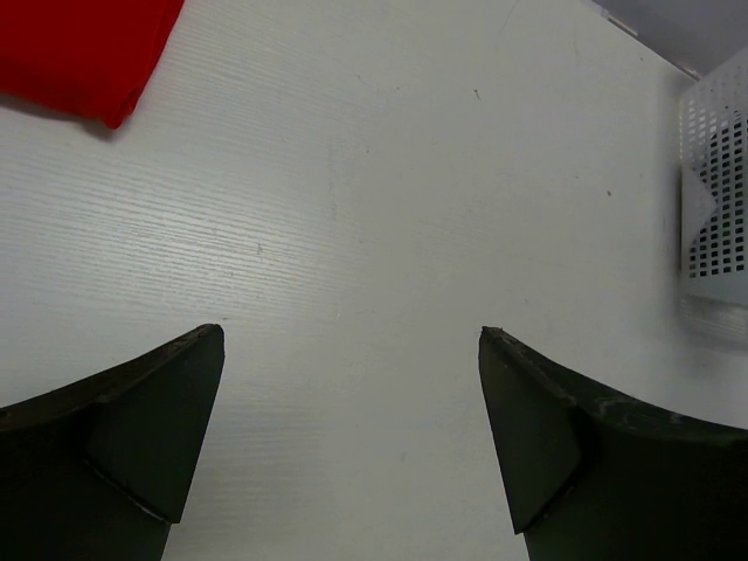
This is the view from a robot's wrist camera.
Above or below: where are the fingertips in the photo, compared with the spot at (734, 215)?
The fingertips appear below the spot at (734, 215) in the photo.

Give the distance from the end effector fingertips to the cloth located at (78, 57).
Around 21.9 cm to the cloth located at (78, 57).

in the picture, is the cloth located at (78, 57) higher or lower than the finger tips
In the picture, the cloth located at (78, 57) appears higher than the finger tips.

